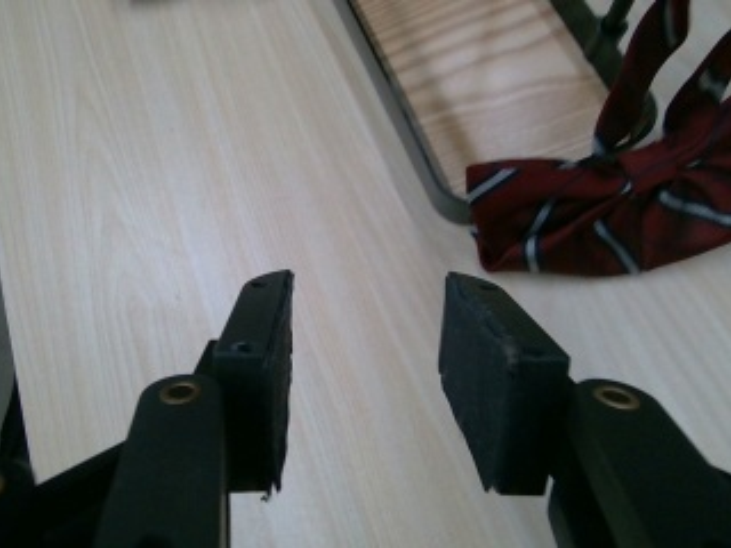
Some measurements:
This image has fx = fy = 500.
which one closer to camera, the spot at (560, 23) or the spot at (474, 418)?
The spot at (474, 418).
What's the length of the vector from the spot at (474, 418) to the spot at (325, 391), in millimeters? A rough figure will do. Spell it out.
One hundred forty-eight millimetres.
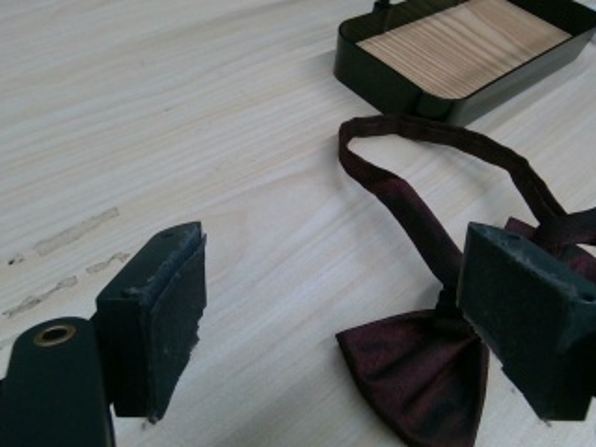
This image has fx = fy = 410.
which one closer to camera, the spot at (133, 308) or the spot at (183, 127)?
The spot at (133, 308).
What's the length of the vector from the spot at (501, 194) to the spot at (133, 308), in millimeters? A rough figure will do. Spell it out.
Two hundred thirteen millimetres.
